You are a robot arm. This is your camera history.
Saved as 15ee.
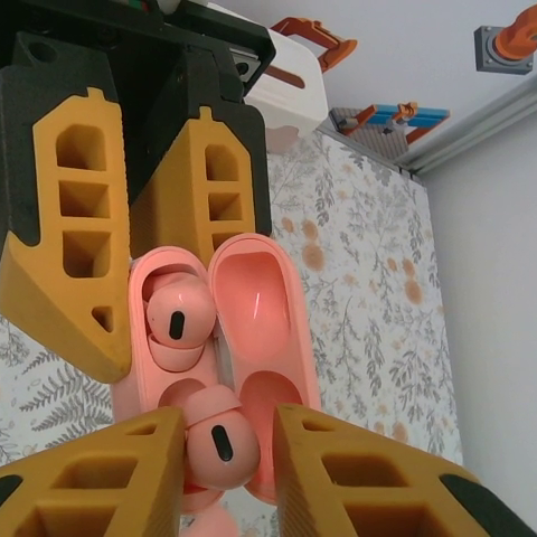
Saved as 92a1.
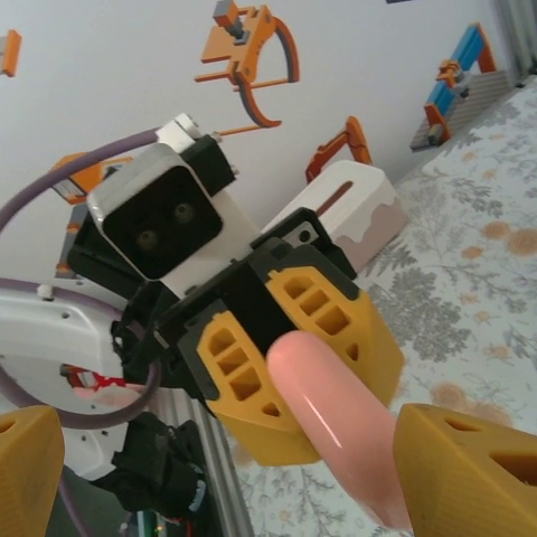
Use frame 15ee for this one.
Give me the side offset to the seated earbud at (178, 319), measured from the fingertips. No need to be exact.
About 0.01 meters to the left, I think.
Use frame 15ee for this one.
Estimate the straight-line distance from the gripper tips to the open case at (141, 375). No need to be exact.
0.02 meters in a straight line.
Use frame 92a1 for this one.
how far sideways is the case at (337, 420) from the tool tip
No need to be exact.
0.03 meters to the right.
